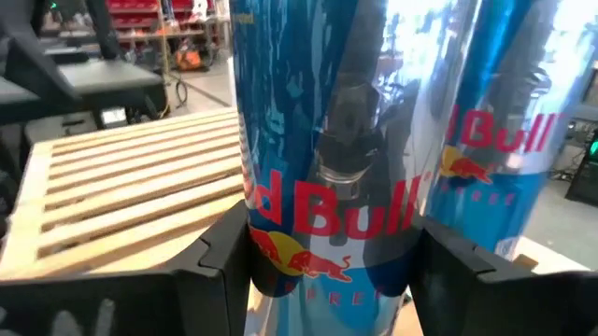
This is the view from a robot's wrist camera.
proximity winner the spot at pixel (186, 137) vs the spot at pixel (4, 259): the spot at pixel (4, 259)
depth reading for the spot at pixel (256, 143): 7 cm
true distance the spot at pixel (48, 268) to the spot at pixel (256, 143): 17 cm
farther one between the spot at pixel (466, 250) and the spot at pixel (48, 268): the spot at pixel (48, 268)
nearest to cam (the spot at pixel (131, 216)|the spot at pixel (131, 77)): the spot at pixel (131, 216)
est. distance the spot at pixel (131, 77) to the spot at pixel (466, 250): 93 cm
